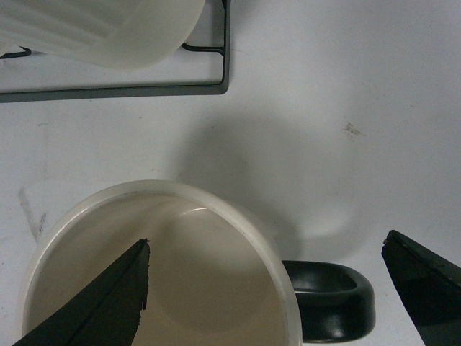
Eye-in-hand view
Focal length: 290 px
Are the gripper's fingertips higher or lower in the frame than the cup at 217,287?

higher

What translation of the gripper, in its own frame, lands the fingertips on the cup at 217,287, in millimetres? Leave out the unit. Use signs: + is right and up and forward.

-16, -67, 34

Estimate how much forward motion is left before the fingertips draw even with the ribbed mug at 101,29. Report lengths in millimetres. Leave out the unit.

19

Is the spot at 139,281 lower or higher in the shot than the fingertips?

lower

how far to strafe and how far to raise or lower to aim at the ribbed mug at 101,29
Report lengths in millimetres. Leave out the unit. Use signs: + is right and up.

-47, 65

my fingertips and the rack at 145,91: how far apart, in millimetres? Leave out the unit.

136

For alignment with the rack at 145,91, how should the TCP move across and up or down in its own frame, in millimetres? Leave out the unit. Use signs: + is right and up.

-65, 24

